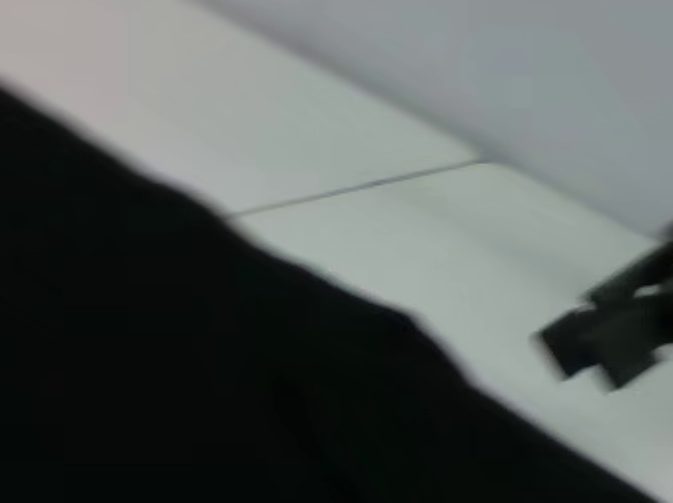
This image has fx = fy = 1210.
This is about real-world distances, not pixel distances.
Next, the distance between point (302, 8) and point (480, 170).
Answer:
They're about 189 millimeters apart.
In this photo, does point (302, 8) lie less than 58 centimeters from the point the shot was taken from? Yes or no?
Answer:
no
